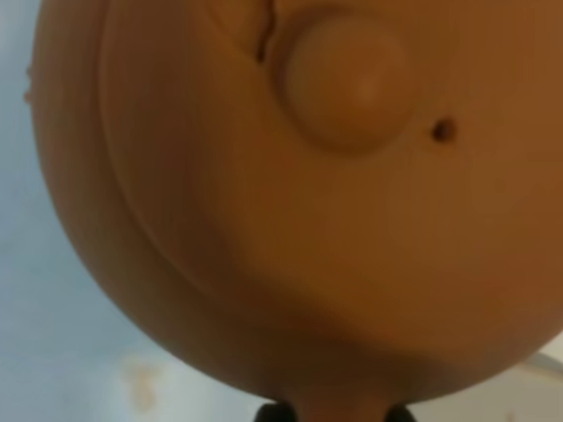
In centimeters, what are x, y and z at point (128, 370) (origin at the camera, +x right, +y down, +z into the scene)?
(-4.0, 4.2, 21.5)

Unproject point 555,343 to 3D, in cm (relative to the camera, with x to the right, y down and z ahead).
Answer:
(6.8, 3.3, 20.2)

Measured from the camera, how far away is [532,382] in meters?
0.20

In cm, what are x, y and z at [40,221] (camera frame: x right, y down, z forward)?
(-6.2, 0.3, 21.5)

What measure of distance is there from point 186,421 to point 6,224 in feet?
0.23

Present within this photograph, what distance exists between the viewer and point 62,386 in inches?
8.54

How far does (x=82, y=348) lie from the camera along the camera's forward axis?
21.6cm

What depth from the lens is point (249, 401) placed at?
8.32 inches

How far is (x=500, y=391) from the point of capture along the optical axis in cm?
19.7

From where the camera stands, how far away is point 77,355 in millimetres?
216

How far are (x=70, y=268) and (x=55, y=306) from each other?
1.1 cm

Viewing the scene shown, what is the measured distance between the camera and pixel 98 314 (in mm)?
215

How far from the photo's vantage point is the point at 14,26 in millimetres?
212

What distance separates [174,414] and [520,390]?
0.09 meters

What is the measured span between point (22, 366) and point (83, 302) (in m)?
0.02

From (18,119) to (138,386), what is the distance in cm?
7.6

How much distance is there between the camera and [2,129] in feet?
0.70
